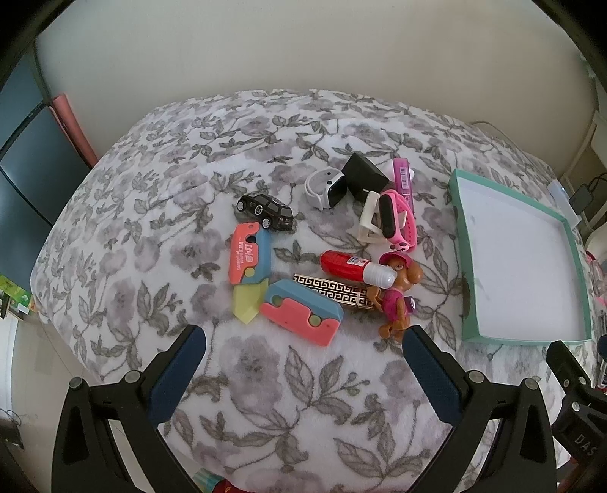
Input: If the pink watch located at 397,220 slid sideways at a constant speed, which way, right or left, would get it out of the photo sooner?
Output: right
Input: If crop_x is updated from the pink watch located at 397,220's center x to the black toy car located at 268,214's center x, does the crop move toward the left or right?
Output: left
